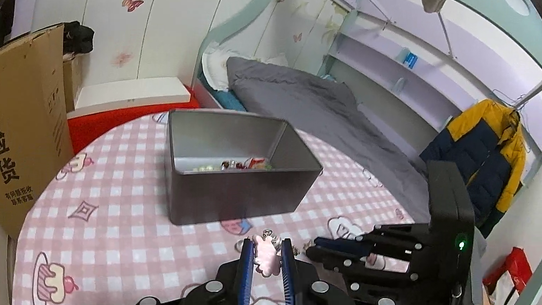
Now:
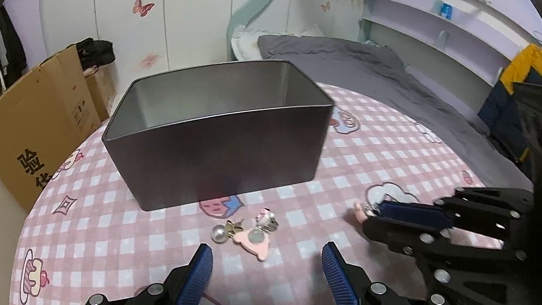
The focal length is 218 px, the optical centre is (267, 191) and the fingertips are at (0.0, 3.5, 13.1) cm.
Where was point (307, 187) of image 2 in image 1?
[291, 216]
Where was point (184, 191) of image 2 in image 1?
[207, 213]
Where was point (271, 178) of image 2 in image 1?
[267, 209]
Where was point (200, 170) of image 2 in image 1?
[222, 200]
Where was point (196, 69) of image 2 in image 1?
[217, 114]
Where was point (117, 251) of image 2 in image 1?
[157, 258]
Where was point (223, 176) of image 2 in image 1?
[237, 205]
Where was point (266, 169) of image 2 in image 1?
[265, 202]
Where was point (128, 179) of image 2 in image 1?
[172, 202]
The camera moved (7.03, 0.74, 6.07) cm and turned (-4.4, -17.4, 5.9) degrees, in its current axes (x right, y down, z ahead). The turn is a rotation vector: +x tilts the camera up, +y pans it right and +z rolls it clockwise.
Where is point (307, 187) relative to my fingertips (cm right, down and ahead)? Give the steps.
Match in image 1: (291, 216)
Lens distortion: small
Corrected for the turn = (291, 216) rotated by (4.4, 17.4, -5.9) degrees = (364, 194)
Parallax in x = 364 - 307 = 57 px
Pixels from centre = 364 - 267 = 97 px
Depth = (focal length * move right - pixels from centre * move ahead) / parallax = (218 * 7.03 - 97 * 6.07) / 57 = (1532.54 - 588.79) / 57 = 943.75 / 57 = 16.6 cm
Right of the camera = (x - centre x) * depth / focal length = (307 - 267) * 16.6 / 218 = 3.0 cm
Down from the camera = (y - centre y) * depth / focal length = (187 - 191) * 16.6 / 218 = -0.3 cm
Offset = (right, down, depth) - fingertips = (3.0, -0.3, 16.6) - (0.0, 3.5, 13.1) = (3.0, -3.8, 3.5) cm
If I closed now, would that point be between the fingertips? no
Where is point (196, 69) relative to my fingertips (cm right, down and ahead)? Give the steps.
Match in image 1: (217, 114)
Lens distortion: too large to triangulate
Estimated depth ≈ 15.9 cm
Right of the camera ≈ -6.1 cm
Down from the camera ≈ -10.5 cm
Offset = (right, down, depth) - fingertips = (-6.1, -10.5, 15.9) - (0.0, 3.5, 13.1) = (-6.1, -14.0, 2.8) cm
If I closed now, would that point be between the fingertips? no
